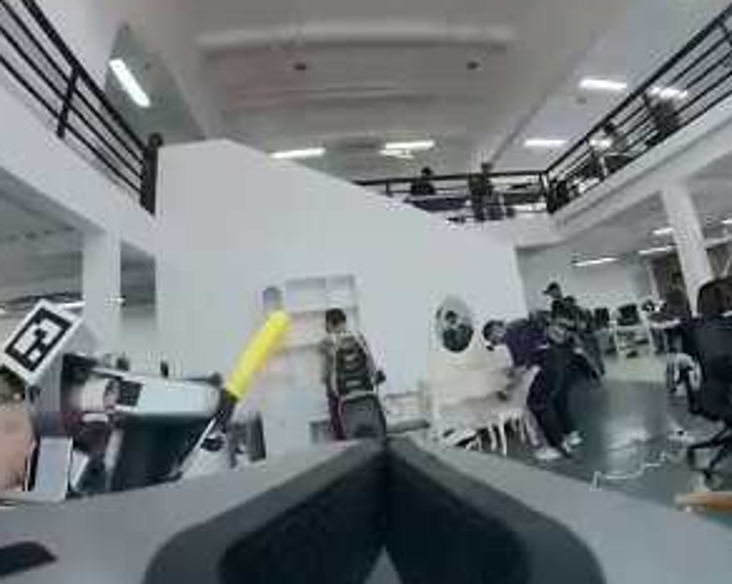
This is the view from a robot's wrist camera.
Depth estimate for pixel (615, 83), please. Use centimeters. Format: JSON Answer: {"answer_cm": 581.7}
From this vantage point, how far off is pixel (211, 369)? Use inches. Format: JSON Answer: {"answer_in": 134.9}
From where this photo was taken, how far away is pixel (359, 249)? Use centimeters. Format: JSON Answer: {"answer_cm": 375.1}
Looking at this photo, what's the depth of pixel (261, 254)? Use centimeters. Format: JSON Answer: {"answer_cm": 363.8}
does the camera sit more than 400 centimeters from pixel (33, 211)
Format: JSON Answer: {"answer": false}
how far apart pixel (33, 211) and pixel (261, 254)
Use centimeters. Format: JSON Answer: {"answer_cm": 211.1}
